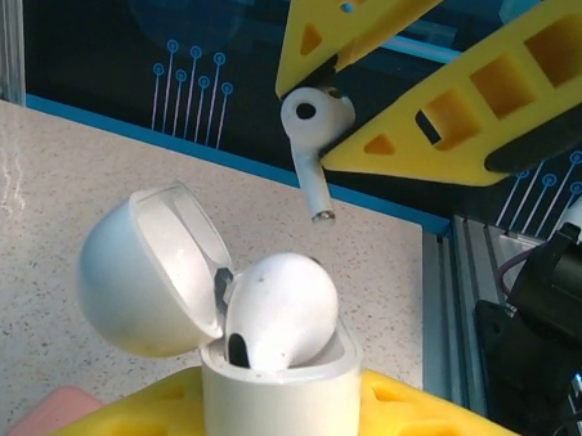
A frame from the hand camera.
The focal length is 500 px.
Need to know if pixel column 126, row 12 is further from the camera than pixel column 482, row 432.
1) No
2) Yes
2)
Taking 6.2 cm as the threshold, is pixel column 453, row 72 beyond it from the camera?
1) No
2) Yes
2)
Less than 100 cm from the camera: is that where pixel column 74, row 73 is?
1) Yes
2) No
1)
In this image, is pixel column 426, row 364 over 20 cm away from the camera?
1) Yes
2) No
1)
